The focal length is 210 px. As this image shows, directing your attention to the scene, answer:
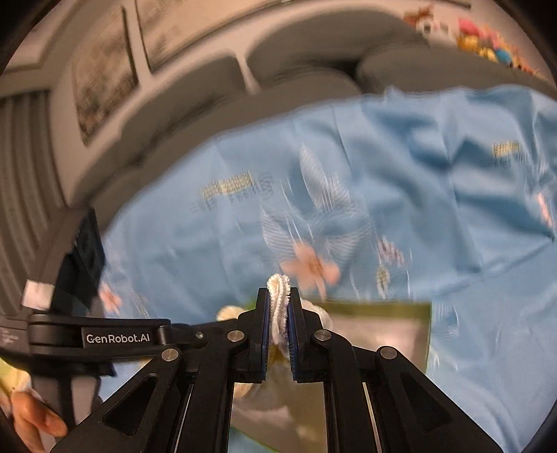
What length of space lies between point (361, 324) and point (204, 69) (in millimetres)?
822

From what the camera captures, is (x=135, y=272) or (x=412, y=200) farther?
(x=135, y=272)

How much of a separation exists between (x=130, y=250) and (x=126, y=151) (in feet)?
1.457

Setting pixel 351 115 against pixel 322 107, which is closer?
pixel 351 115

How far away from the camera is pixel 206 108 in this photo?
21.00 inches

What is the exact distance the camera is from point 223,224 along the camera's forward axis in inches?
13.95

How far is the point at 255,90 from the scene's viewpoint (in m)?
0.475

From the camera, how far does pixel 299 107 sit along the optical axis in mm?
407

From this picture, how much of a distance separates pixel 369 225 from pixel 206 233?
266 mm

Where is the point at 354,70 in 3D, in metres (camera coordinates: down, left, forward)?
(-0.464, -0.216, 0.429)

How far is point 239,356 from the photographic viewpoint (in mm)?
76

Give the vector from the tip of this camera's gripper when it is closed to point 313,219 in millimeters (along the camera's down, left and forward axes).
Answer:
(-62, -50, 165)

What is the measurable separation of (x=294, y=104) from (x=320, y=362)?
488mm

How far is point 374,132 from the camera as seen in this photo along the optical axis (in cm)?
25.0

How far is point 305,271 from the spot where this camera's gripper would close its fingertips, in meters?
0.189

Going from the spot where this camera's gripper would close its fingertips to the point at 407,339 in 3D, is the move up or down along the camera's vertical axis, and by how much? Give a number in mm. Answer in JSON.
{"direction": "down", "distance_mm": 99}

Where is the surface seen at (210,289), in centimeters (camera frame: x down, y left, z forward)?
(9.5, 12.4, 37.9)

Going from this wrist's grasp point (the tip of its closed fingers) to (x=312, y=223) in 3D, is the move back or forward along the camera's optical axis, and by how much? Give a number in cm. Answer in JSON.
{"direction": "forward", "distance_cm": 16.5}

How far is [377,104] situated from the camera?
0.262 m

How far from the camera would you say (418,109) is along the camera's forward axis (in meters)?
0.255

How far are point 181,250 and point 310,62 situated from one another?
1.882ft

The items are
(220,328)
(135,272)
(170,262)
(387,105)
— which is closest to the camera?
(220,328)

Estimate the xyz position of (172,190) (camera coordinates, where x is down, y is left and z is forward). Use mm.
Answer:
(-99, 216, 401)

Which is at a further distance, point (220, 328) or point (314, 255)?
point (314, 255)

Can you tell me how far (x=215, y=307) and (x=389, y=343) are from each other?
31.0 cm

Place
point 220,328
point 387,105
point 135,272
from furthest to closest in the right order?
point 135,272 > point 387,105 > point 220,328

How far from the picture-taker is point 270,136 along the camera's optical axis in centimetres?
33.1
